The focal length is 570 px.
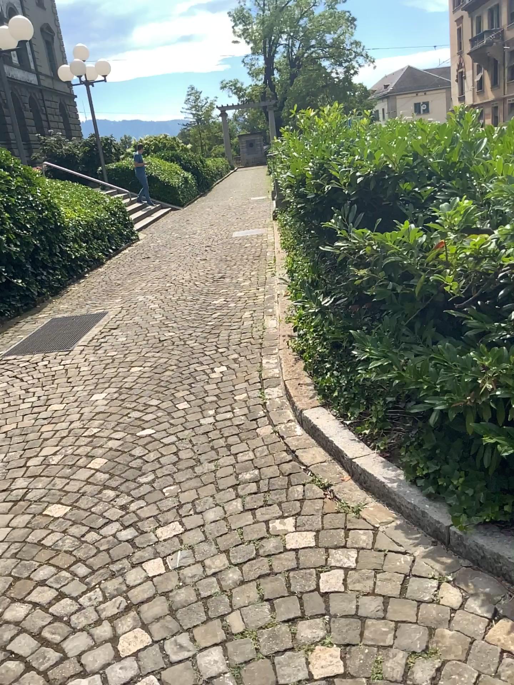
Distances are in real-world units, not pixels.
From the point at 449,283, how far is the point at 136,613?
5.32ft

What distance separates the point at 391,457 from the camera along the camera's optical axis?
2.47m

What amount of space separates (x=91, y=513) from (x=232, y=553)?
29.1 inches

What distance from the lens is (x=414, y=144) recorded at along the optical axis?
100.0 inches

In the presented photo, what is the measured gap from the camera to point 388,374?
7.73 feet

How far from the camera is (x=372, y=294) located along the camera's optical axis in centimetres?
270

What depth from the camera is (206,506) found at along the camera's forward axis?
2.47 meters

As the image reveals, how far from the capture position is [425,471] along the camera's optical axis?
7.36ft

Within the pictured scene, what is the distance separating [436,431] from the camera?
88.3 inches

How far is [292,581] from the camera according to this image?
6.41 ft

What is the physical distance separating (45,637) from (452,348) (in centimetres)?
171

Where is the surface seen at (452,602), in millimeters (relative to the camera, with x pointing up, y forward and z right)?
(-818, 1744, 602)

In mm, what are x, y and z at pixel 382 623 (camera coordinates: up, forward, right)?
(-872, 1721, 384)

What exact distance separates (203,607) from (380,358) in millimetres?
1159

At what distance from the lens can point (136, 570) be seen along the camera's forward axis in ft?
6.99

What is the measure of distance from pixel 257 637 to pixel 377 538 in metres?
0.60

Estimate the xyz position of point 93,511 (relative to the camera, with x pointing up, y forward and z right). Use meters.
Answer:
(-0.78, 2.53, -0.72)
